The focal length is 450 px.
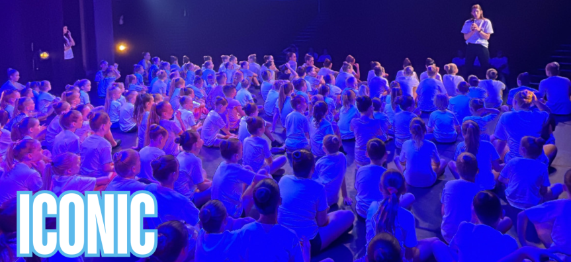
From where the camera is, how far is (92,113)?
5684 mm

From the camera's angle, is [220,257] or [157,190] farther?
[157,190]

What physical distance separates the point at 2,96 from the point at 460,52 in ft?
39.6

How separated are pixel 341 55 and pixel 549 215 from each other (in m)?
13.6

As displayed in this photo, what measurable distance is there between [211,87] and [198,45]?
25.9 ft

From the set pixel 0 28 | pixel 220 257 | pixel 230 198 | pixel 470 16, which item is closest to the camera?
pixel 220 257

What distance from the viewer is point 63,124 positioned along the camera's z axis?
213 inches

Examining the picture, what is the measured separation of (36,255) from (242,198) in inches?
78.4

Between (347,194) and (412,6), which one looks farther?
(412,6)

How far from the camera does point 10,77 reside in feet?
30.0

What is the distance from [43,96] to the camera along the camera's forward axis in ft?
28.0

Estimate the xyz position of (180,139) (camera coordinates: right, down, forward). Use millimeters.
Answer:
(-1077, 92, 4676)

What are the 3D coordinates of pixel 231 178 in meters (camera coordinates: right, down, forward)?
(-0.51, 0.45, 4.28)

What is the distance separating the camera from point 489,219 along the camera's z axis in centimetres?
306

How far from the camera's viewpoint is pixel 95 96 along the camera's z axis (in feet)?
40.5

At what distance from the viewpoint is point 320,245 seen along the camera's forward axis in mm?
3904

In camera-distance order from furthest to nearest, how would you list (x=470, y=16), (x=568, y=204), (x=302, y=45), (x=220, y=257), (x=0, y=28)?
(x=302, y=45) → (x=470, y=16) → (x=0, y=28) → (x=568, y=204) → (x=220, y=257)

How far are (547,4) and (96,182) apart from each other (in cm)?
1296

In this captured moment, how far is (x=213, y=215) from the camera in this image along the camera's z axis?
2793 millimetres

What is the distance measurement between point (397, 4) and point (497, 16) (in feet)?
10.7

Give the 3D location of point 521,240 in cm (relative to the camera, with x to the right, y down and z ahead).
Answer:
(192, 89, 368)

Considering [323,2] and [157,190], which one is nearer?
[157,190]

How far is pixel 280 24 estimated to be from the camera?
1806 cm
